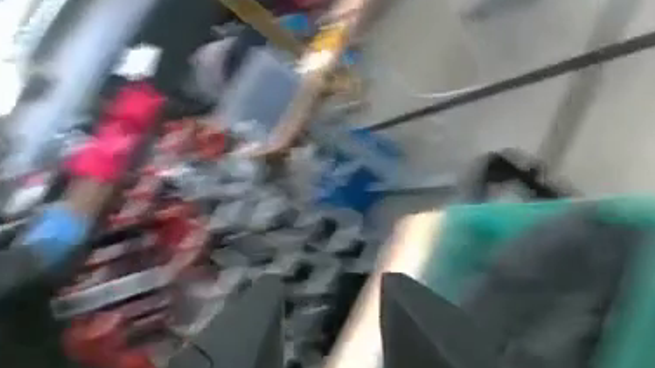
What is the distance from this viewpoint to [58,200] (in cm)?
202.7

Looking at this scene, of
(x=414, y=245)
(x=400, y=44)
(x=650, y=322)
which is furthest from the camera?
(x=400, y=44)

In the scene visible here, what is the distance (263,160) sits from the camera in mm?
2247

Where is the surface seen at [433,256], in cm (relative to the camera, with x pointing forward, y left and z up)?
(59.2, -10.7, -7.5)

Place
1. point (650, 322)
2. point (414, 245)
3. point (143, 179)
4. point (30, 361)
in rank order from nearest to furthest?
point (30, 361) < point (650, 322) < point (414, 245) < point (143, 179)

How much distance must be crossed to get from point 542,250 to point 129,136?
6.239 feet

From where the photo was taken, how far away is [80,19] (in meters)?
4.137

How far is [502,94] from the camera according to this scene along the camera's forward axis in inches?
102.18

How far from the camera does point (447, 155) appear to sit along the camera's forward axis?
2.700 meters

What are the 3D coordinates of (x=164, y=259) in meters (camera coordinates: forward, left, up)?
(2.103, 0.632, -0.291)

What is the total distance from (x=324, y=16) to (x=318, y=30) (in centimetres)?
8.1

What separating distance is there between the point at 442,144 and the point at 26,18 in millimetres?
3012

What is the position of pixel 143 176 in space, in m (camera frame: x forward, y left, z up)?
(2.094, 0.709, 0.030)

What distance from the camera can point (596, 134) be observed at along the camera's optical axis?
1958 mm

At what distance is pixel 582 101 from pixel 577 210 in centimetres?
185.1

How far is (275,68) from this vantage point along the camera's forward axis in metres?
2.240

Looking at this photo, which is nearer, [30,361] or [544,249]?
[30,361]

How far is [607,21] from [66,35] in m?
3.592

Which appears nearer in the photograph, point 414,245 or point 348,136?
point 414,245

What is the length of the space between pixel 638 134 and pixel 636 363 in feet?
5.456

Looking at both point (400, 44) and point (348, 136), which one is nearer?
point (348, 136)

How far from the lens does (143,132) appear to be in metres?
2.103

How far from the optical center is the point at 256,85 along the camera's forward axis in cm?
221.0
